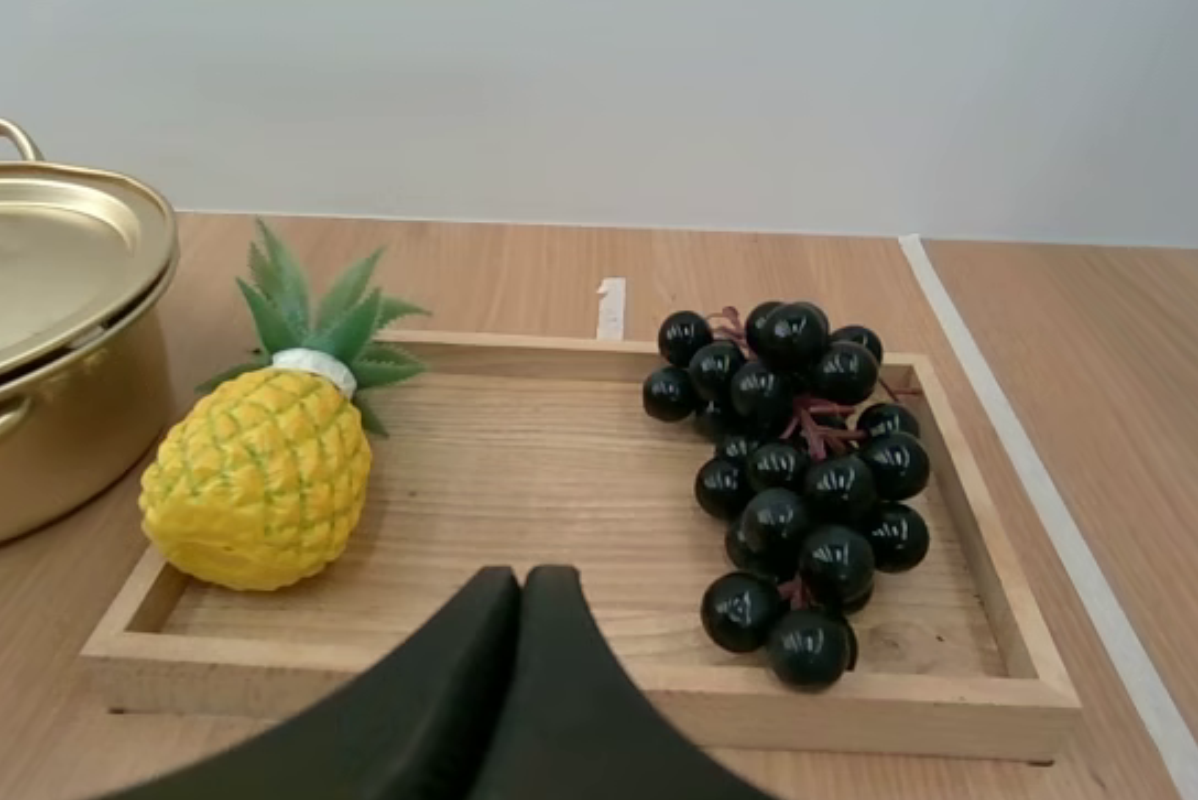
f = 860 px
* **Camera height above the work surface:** 21.9 centimeters
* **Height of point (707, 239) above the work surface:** 0.0 centimeters
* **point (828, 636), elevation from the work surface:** 4.2 centimeters
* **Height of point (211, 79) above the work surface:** 7.6 centimeters
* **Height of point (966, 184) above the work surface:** 3.3 centimeters
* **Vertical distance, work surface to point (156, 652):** 2.3 centimeters
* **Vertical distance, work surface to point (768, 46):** 10.1 centimeters
